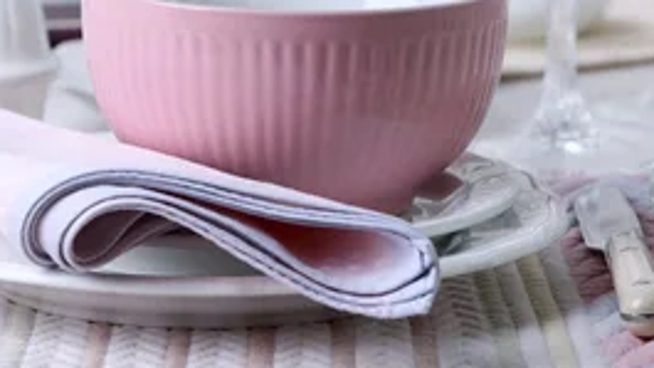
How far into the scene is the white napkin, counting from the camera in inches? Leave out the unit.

40.1

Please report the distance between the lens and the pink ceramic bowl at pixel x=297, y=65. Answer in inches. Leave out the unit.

41.8

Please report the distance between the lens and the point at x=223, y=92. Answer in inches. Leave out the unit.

42.1

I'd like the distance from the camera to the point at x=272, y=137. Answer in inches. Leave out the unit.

42.2

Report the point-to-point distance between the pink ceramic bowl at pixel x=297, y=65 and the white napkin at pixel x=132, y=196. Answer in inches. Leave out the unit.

3.1

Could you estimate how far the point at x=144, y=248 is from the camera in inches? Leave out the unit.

42.0

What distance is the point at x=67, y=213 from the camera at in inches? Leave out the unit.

40.3

